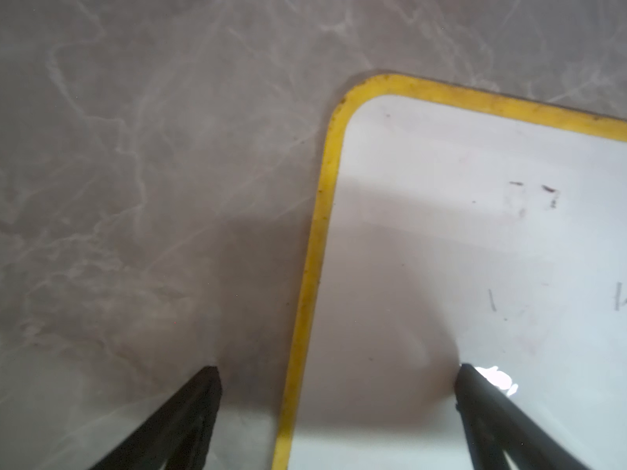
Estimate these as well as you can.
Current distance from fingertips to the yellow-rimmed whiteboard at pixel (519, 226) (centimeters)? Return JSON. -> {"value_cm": 8.3}
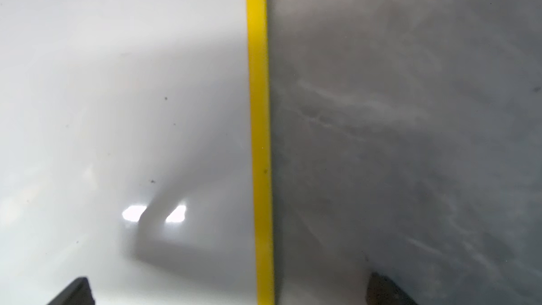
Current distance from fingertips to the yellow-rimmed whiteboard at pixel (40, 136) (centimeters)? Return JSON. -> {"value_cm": 9.0}
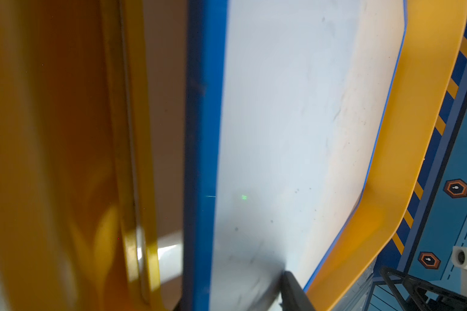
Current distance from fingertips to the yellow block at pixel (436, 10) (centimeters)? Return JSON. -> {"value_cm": 27.3}
